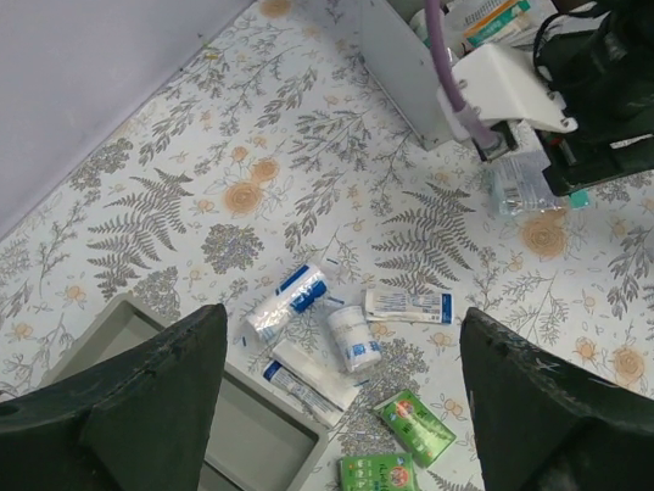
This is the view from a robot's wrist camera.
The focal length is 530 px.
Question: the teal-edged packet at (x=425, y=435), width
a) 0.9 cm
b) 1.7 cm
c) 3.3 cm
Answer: c)

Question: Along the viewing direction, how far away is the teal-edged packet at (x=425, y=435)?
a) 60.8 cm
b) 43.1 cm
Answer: b)

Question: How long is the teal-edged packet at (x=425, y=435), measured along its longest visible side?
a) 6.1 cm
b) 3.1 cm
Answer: a)

